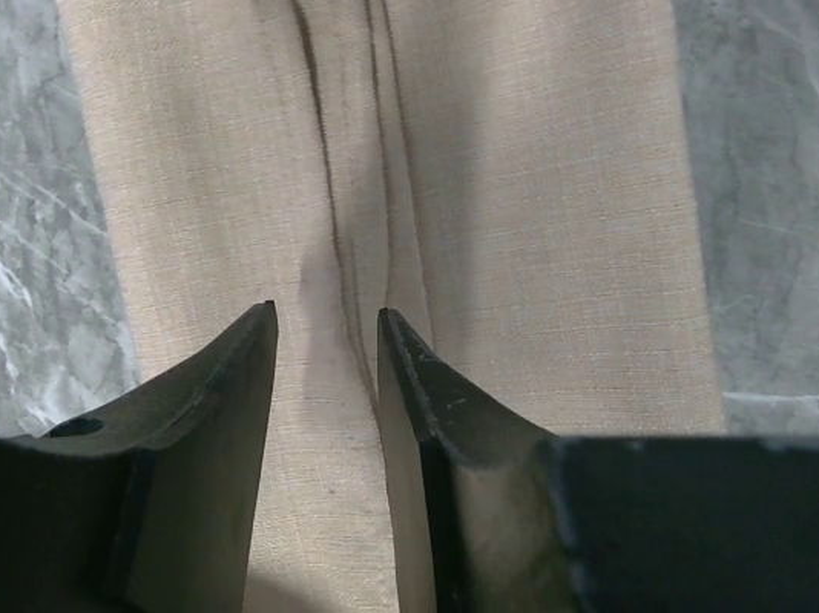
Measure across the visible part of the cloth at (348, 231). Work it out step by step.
Real size: about 15.7 cm
Edge pixels: (116, 259), (690, 191)
Size in the image = sqrt((690 - 116)^2 + (259 - 191)^2) = 578 px
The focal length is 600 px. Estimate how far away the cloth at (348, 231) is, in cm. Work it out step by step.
Depth = focal length * real size / size in the image = 600 * 15.7 / 578 = 16.3 cm
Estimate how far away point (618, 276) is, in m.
0.15
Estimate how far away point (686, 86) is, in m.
0.15
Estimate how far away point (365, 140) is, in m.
0.16
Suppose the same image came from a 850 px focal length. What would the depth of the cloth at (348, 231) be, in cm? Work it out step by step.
Depth = focal length * real size / size in the image = 850 * 15.7 / 578 = 23.1 cm
